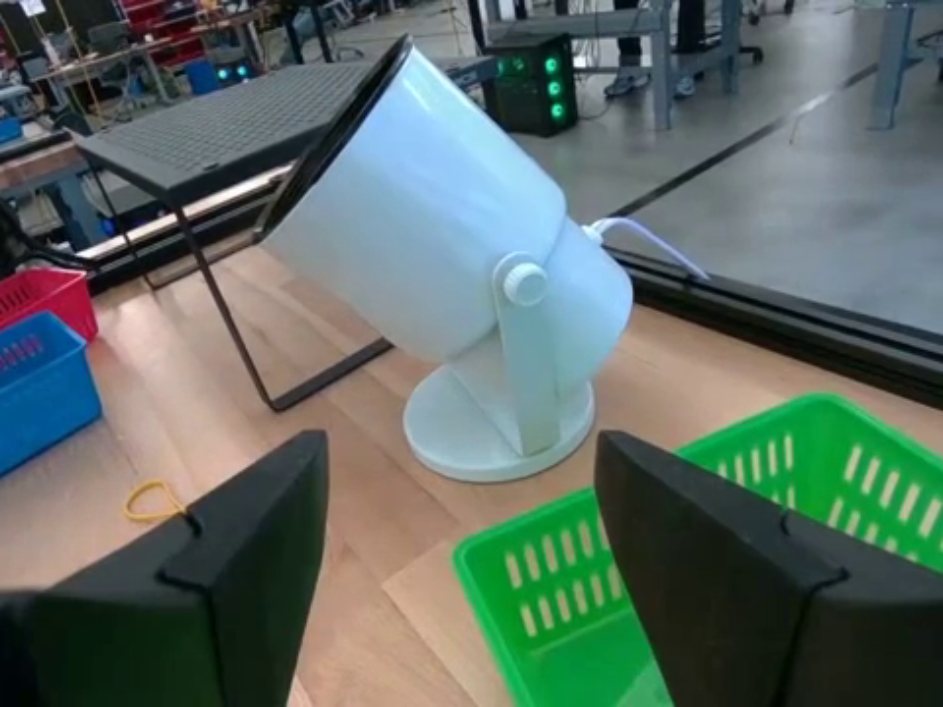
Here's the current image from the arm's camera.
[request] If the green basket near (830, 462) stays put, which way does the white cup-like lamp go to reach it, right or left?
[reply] Right
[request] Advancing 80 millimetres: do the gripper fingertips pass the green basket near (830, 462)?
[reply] No
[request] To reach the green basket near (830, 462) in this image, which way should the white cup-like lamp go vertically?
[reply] Down
